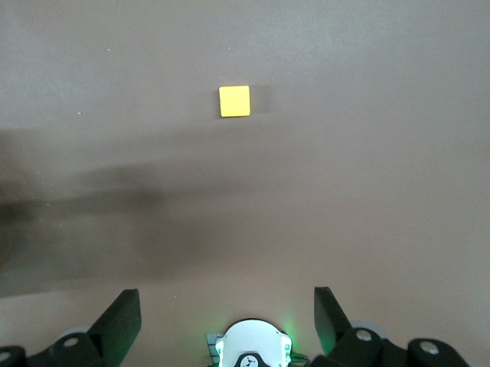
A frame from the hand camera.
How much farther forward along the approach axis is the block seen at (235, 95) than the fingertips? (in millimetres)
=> Close to 348 millimetres.
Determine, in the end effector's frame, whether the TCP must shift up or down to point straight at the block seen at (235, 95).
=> Move up.
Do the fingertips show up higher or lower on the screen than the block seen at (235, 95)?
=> In the picture, the fingertips appear lower than the block seen at (235, 95).
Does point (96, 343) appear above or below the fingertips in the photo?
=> Point (96, 343) appears below the fingertips in the photo.
